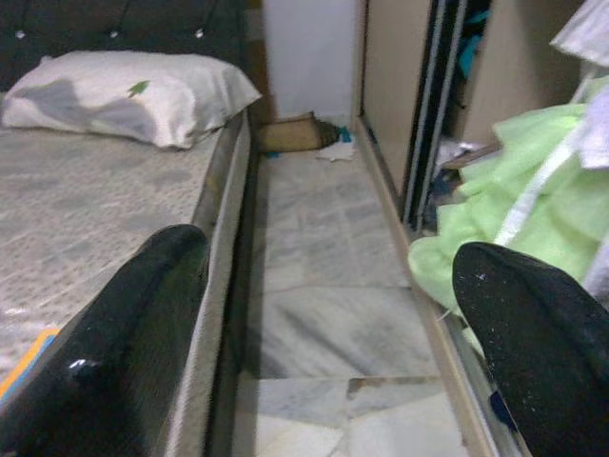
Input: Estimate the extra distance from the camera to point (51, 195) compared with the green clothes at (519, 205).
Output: Around 17.5 centimetres
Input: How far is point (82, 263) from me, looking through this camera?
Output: Around 63.8 centimetres
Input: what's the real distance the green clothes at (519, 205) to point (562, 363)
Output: Around 65.0 centimetres
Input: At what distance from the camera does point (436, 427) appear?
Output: Around 81.6 centimetres
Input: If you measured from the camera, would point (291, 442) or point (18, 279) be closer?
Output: Point (18, 279)
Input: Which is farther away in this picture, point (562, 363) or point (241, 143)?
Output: Point (241, 143)
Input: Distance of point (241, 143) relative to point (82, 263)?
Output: Around 60.6 centimetres
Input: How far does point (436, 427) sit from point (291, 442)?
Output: Around 30.7 centimetres
